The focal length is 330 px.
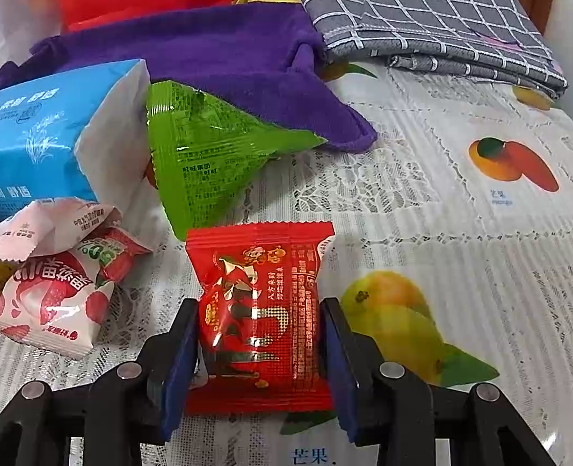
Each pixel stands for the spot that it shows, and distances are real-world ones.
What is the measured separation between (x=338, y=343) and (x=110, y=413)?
63 millimetres

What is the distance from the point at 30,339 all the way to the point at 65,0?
1.383 ft

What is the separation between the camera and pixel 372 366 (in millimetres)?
81

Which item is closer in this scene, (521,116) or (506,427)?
(506,427)

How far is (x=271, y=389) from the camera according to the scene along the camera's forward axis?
0.317 feet

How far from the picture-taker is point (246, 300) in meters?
0.10

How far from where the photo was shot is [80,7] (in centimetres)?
28.5

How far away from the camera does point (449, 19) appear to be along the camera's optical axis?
0.966 feet

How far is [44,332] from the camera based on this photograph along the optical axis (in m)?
0.10

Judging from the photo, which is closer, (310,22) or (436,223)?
(436,223)

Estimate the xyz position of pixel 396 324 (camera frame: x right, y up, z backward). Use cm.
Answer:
(4.4, -3.6, -12.3)

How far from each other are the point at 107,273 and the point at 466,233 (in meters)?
0.17

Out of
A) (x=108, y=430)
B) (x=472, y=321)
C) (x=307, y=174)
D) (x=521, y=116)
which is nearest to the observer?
(x=108, y=430)

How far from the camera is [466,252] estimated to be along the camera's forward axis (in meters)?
0.14

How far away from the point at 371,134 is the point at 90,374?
0.19 m

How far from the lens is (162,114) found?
0.12 metres

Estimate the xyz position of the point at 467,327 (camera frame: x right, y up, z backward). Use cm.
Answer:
(7.7, -4.0, -12.1)

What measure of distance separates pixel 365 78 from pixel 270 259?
0.676ft

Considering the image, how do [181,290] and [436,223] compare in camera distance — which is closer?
[181,290]

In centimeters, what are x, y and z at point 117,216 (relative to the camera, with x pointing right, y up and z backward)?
(-8.1, 0.8, -14.4)

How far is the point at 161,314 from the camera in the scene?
126mm

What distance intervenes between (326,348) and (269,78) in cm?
14.9

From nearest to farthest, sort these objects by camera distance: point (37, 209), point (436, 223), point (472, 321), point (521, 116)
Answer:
point (37, 209) → point (472, 321) → point (436, 223) → point (521, 116)
